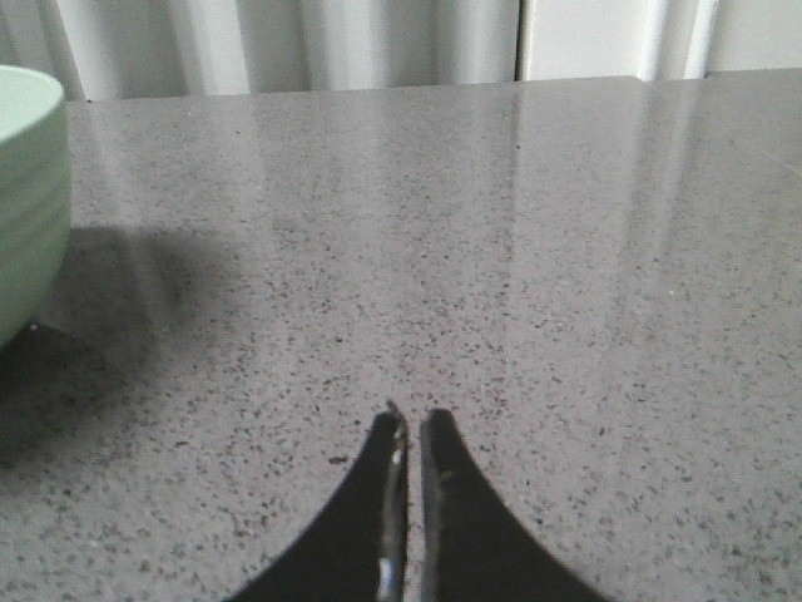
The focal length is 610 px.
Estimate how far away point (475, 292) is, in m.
0.284
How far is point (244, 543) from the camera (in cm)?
17.3
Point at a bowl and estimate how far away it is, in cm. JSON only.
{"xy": [34, 153], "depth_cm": 20.1}
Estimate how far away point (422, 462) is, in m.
0.093
